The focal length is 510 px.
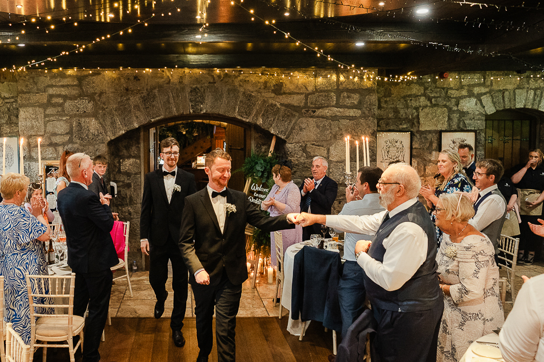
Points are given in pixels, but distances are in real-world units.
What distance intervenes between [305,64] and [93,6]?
12.4 feet

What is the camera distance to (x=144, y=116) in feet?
24.7

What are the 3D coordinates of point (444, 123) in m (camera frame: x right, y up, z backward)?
(2.72, 0.95, -8.92)

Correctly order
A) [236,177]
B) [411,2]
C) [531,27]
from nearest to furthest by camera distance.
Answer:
[411,2] < [531,27] < [236,177]

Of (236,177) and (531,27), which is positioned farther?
(236,177)

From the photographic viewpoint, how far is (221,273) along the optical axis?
376 centimetres

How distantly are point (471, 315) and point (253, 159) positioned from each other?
4.87 m

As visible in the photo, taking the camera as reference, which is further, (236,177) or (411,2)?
(236,177)

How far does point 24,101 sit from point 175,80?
2.32 meters

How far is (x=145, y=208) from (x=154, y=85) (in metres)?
2.95

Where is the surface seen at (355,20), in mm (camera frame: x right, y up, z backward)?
(889, 1804, -5927)

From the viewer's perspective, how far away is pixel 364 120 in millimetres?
8153

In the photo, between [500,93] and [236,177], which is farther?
[236,177]

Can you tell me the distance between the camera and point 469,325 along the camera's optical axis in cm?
356

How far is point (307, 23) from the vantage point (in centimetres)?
583

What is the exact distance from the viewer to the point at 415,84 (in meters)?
8.81

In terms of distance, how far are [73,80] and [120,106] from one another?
0.81 meters

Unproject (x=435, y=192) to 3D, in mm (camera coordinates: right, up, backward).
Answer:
(1733, -115, -6007)

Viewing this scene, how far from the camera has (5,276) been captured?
12.7ft

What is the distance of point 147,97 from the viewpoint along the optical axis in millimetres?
7528

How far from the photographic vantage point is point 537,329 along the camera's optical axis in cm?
197

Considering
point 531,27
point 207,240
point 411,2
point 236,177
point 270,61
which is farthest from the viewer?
point 236,177

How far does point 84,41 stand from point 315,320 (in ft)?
12.9
